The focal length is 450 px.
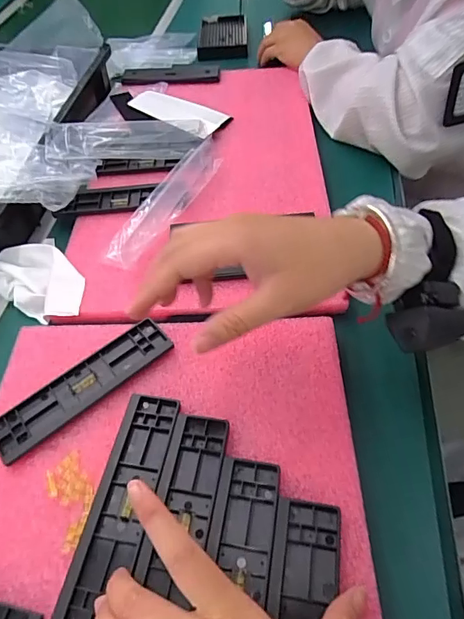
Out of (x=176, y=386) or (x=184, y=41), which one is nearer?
(x=176, y=386)

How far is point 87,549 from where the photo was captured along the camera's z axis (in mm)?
314

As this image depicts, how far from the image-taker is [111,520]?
323 mm

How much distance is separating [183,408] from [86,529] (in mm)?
108

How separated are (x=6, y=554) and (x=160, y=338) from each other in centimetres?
19.4

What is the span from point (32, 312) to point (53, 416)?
139 millimetres

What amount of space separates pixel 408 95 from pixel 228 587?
517mm

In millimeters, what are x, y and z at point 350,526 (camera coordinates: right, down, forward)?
(79, 145, 316)

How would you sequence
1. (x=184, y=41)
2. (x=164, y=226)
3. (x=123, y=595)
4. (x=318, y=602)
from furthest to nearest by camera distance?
(x=184, y=41), (x=164, y=226), (x=318, y=602), (x=123, y=595)

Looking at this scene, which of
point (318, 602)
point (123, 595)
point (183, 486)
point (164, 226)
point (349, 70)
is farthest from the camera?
point (349, 70)

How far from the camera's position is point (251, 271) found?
0.281m

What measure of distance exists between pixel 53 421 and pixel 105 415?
4.1 centimetres

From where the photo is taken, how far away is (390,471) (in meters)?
0.364

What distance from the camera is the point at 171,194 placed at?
521mm

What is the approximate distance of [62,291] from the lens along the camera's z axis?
460mm

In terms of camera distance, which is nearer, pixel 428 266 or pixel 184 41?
pixel 428 266

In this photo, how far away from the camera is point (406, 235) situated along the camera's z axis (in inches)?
12.03

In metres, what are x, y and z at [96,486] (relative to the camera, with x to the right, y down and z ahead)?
(-0.100, 0.129, 0.341)

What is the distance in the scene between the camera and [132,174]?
1.879ft

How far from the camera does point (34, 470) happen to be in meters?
0.352

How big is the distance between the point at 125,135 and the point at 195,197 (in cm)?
13.0

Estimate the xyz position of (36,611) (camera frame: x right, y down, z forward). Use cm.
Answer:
(-12.4, 19.0, 29.7)

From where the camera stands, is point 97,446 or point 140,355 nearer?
point 97,446
